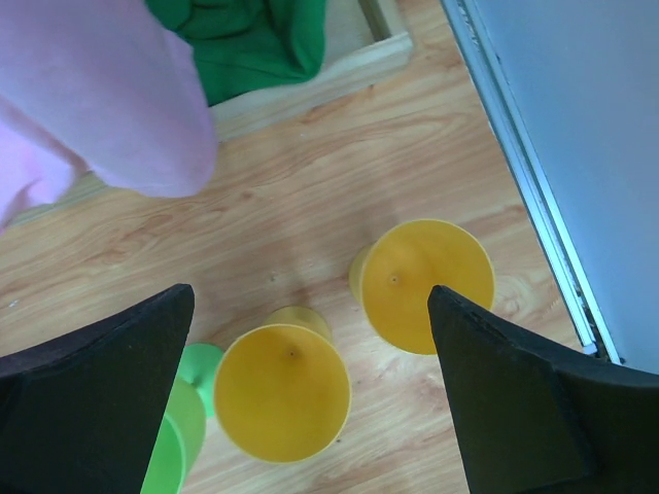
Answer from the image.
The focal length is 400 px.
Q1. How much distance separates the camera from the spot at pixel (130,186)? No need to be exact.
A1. around 10 inches

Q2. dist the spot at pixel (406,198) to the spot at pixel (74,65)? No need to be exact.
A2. around 13 inches

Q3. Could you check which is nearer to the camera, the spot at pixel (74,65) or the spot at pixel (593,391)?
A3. the spot at pixel (593,391)

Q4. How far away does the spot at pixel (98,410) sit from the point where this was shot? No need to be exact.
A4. around 4 inches

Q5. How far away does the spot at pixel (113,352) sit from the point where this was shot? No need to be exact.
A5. around 4 inches

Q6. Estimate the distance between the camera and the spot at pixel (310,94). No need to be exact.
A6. around 15 inches

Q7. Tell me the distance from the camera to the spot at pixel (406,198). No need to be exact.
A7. around 16 inches

